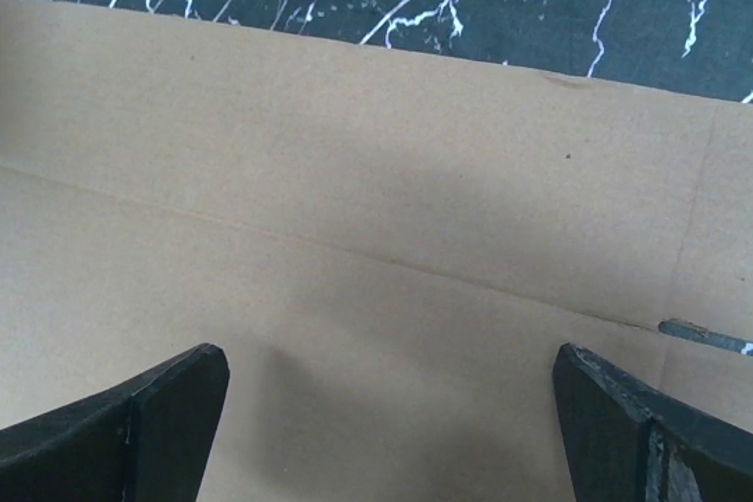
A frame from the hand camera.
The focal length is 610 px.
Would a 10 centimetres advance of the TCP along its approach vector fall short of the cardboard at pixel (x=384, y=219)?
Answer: No.
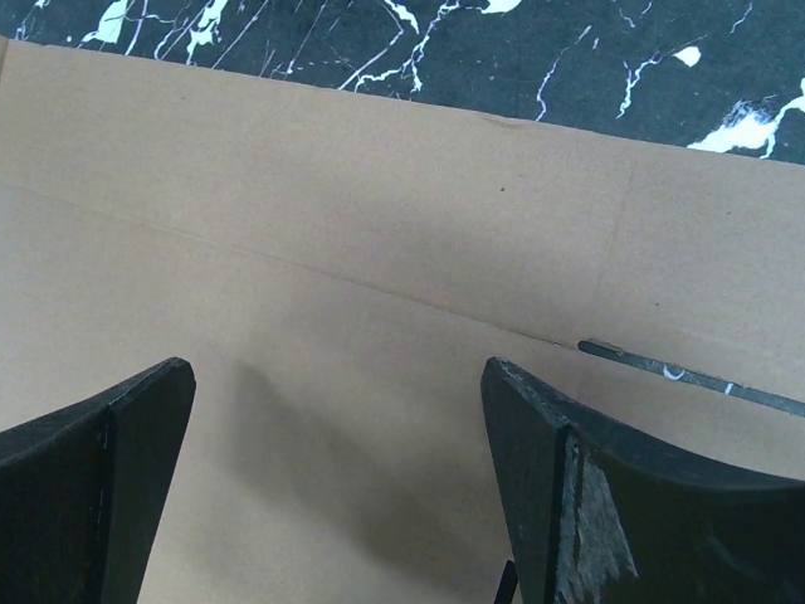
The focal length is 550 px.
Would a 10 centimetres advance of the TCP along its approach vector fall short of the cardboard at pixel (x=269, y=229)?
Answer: No.
